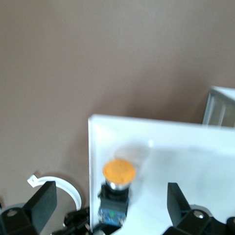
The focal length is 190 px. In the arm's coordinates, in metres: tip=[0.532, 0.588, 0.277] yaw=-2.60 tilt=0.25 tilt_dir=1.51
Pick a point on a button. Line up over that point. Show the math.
Button: pixel (117, 178)
Going straight down, the gripper lands at: (124, 149)
Error right in the picture ≈ -0.005 m
Error up in the picture ≈ -0.025 m
Picture right, in the arm's axes = (cos(yaw), sin(yaw)) = (cos(-2.60), sin(-2.60)) = (-0.857, -0.516)
Picture up, in the arm's axes = (-sin(yaw), cos(yaw)) = (0.516, -0.857)
Move = error right · picture right + error up · picture up = -0.005 · (-0.857, -0.516) + (-0.025) · (0.516, -0.857) = (-0.009, 0.024) m
Goal = tip + move = (0.532, 0.588) + (-0.009, 0.024) = (0.523, 0.612) m
Length of the move = √((-0.009)² + 0.024²) = 0.026 m
Already lined up (within 0.02 m)? 0.026 ≥ 0.02, so no
